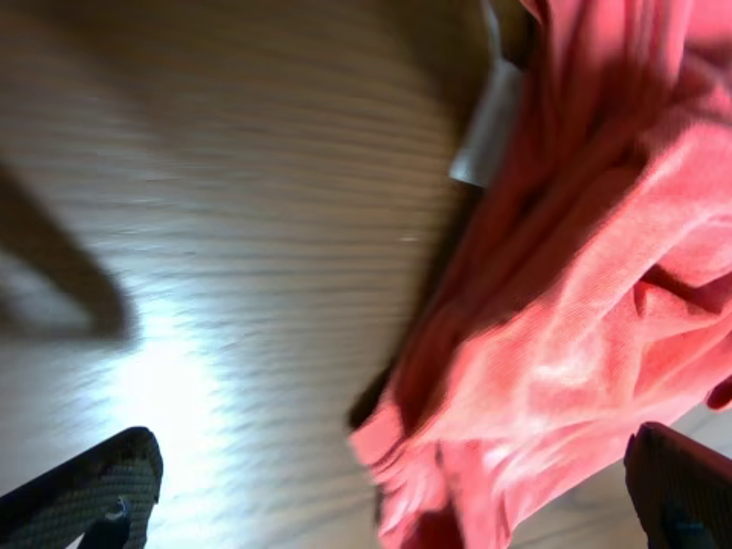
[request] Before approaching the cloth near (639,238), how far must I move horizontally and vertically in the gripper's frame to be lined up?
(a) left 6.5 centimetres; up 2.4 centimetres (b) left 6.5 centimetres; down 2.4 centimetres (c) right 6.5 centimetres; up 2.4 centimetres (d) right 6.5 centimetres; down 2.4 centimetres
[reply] (c) right 6.5 centimetres; up 2.4 centimetres
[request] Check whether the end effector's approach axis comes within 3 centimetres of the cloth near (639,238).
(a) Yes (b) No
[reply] (b) No
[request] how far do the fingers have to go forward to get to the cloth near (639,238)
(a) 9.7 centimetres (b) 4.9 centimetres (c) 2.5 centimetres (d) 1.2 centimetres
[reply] (b) 4.9 centimetres
